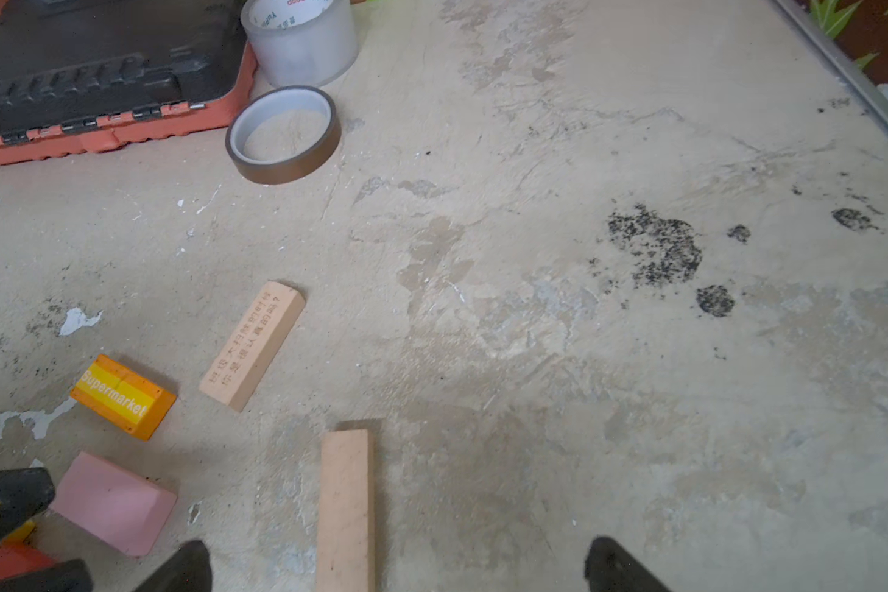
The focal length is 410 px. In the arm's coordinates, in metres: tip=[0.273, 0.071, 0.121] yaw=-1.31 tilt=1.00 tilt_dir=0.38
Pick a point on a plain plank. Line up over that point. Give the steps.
Plain plank: at (345, 522)
Going straight down, the gripper lands at: (434, 574)
Error right in the picture ≈ -0.038 m
Error up in the picture ≈ 0.020 m
Picture right, in the arm's axes = (cos(yaw), sin(yaw)) = (cos(-1.31), sin(-1.31)) = (0.258, -0.966)
Picture up, in the arm's axes = (-sin(yaw), cos(yaw)) = (0.966, 0.258)
Move = error right · picture right + error up · picture up = -0.038 · (0.258, -0.966) + 0.020 · (0.966, 0.258) = (0.010, 0.042) m
New position = tip + move = (0.273, 0.071) + (0.010, 0.042) = (0.283, 0.113) m
Length of the move = √(0.010² + 0.042²) = 0.043 m
Lined up before the move (within 0.02 m)? 0.043 ≥ 0.02, so no
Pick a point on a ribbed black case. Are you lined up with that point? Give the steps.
Ribbed black case: at (91, 55)
Going straight down, the gripper lands at: (434, 574)
Error right in the picture ≈ -0.260 m
Error up in the picture ≈ 0.354 m
Picture right, in the arm's axes = (cos(yaw), sin(yaw)) = (cos(-1.31), sin(-1.31)) = (0.258, -0.966)
Picture up, in the arm's axes = (-sin(yaw), cos(yaw)) = (0.966, 0.258)
Move = error right · picture right + error up · picture up = -0.260 · (0.258, -0.966) + 0.354 · (0.966, 0.258) = (0.275, 0.342) m
New position = tip + move = (0.273, 0.071) + (0.275, 0.342) = (0.548, 0.413) m
Length of the move = √(0.275² + 0.342²) = 0.439 m
Lined up (within 0.02 m)? 0.439 ≥ 0.02, so no
